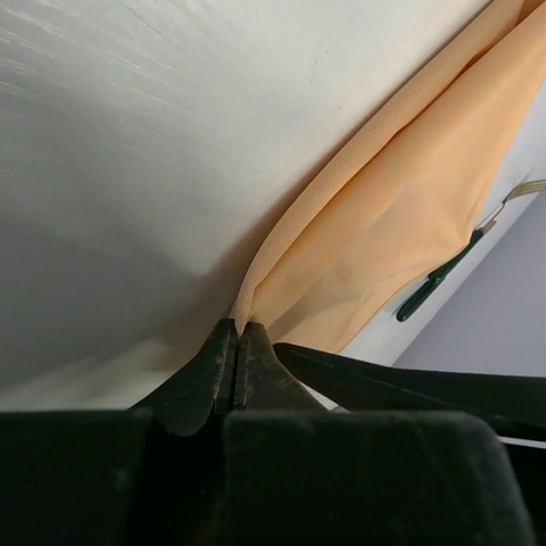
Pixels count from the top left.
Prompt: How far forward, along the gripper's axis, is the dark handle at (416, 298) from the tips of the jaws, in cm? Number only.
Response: 18.8

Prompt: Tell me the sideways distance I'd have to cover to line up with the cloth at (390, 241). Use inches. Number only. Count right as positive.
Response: +2.9

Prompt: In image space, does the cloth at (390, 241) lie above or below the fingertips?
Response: Above

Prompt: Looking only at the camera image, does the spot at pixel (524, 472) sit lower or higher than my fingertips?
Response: Lower

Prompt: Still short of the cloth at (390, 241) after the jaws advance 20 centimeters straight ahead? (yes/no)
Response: No

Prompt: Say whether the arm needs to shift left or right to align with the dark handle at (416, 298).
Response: right

